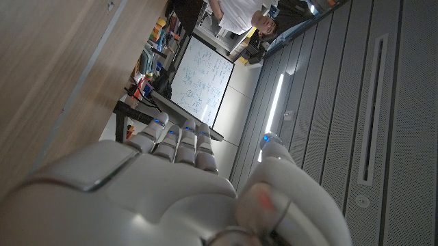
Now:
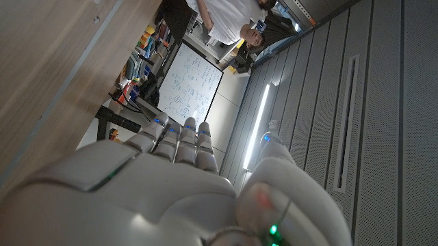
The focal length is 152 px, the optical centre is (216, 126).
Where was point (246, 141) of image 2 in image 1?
[259, 133]
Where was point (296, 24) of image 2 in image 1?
[312, 6]
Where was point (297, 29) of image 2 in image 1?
[313, 12]
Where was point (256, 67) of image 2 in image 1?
[269, 57]
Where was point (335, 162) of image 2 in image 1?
[360, 154]
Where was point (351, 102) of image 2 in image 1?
[378, 88]
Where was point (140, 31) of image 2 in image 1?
[152, 23]
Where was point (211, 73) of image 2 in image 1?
[222, 65]
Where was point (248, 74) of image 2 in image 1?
[260, 65]
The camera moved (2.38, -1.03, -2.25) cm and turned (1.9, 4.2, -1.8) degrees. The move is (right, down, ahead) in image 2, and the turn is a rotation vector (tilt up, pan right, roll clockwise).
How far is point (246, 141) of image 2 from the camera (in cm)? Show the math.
Match in image 1: (259, 133)
Lens distortion: small
Without the rotation = (259, 133) rotated by (-1.9, -4.2, 1.8) degrees = (247, 139)
Parallax in y = 139 − 141 = -2 px, too small to triangulate
Depth ≈ 243.2 cm
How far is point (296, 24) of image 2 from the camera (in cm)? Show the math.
Match in image 1: (312, 6)
Lens distortion: small, but non-square pixels can throw off triangulation
Depth ≈ 221.4 cm
